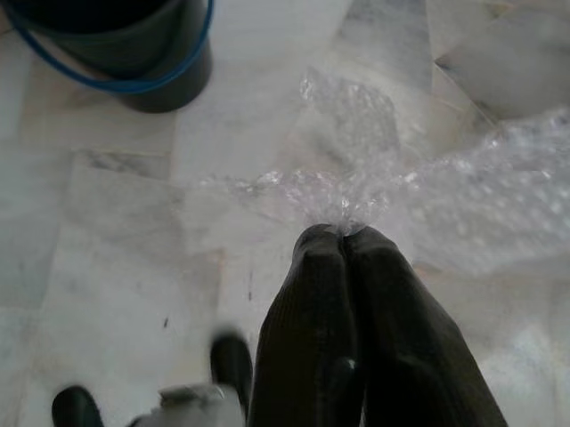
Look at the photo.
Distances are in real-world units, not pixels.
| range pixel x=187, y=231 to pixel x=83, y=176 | 9.3 in |
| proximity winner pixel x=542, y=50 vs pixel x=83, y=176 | Pixel x=83, y=176 |
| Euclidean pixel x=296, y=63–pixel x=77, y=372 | 28.8 in |
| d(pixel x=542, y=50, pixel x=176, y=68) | 33.9 in |
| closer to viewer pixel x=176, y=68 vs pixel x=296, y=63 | Pixel x=176, y=68 |
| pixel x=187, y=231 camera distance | 27.5 in |
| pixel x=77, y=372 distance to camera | 25.8 in |
